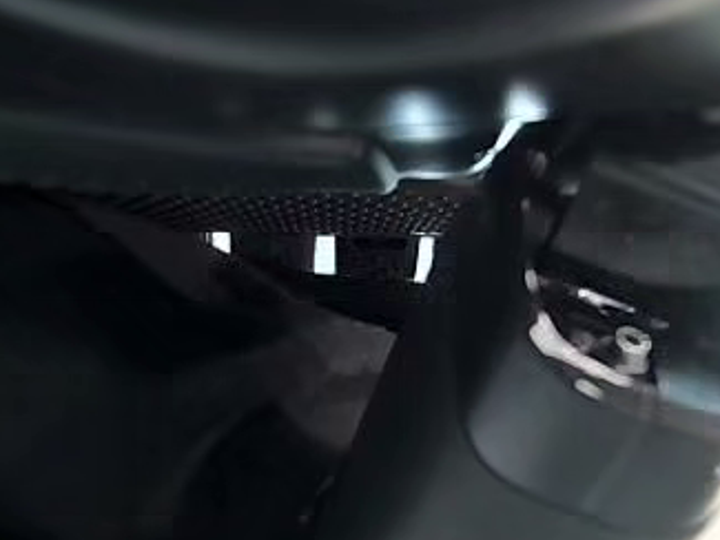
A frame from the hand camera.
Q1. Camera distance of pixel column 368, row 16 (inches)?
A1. The camera's distance to pixel column 368, row 16 comes out to 2.0 inches.

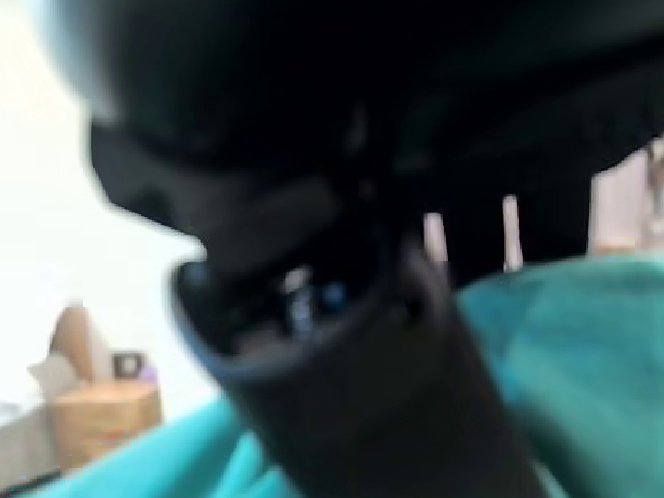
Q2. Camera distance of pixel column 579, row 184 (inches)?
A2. The camera's distance to pixel column 579, row 184 comes out to 3.8 inches.

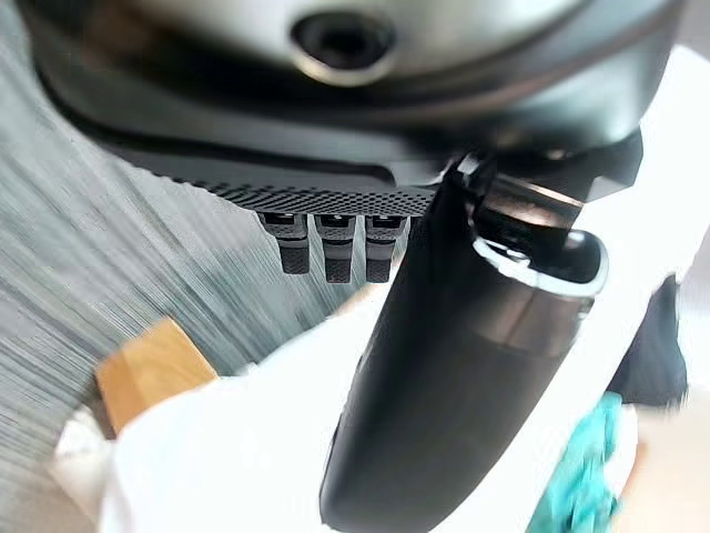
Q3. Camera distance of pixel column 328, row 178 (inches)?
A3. The camera's distance to pixel column 328, row 178 comes out to 2.5 inches.

